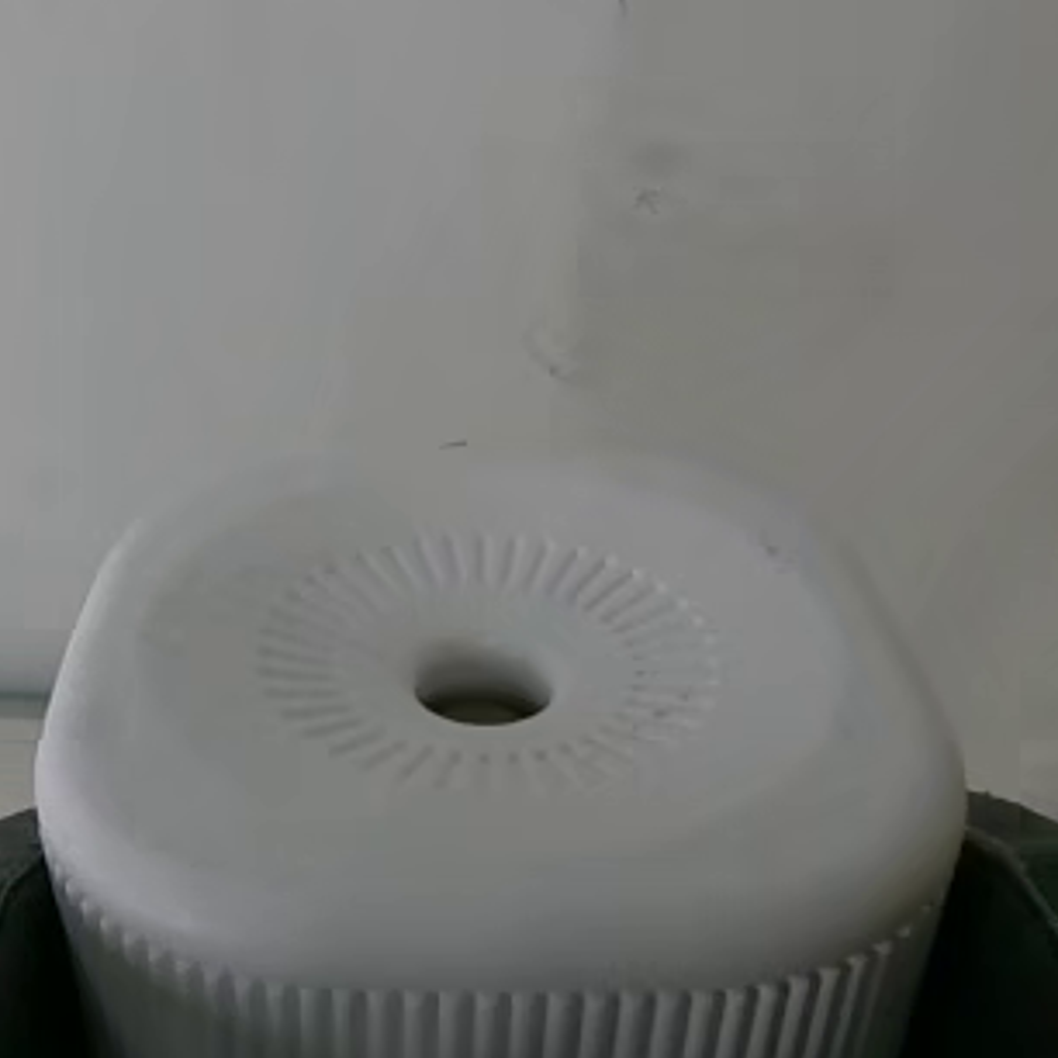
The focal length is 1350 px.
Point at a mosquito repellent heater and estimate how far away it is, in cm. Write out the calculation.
Position in the image: (506, 803)
Edge pixels: (86, 1002), (959, 816)
Size in pixels = sqrt((959 - 86)^2 + (1002 - 816)^2) = 893 px
Actual size ≈ 5.1 cm
Distance from the camera = focal length * actual size / size in pixels = 1350 * 5.1 / 893 = 7.7 cm
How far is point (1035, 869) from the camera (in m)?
0.077
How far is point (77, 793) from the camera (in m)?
0.076
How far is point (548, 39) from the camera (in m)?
0.163
